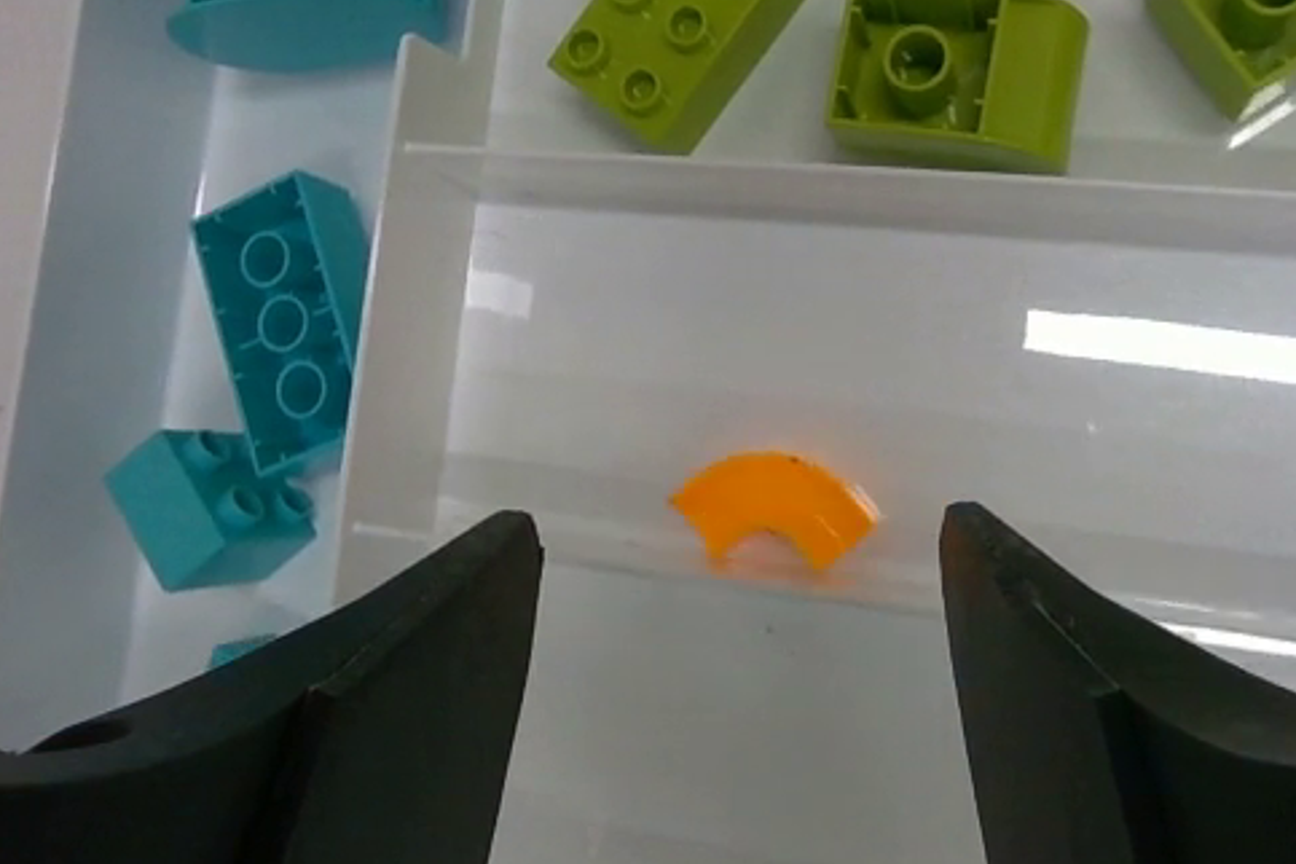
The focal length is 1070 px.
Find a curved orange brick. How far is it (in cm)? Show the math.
Location: (744, 495)
Edges: (672, 499), (874, 519)
Size in the image = √((874 - 672)² + (519 - 499)²) = 203 px
Real size ≈ 4.3 cm
Depth = focal length · real size / size in the image = 1070 · 4.3 / 203 = 22.7 cm
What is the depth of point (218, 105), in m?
0.272
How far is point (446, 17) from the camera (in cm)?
24.6
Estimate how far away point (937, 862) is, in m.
0.216
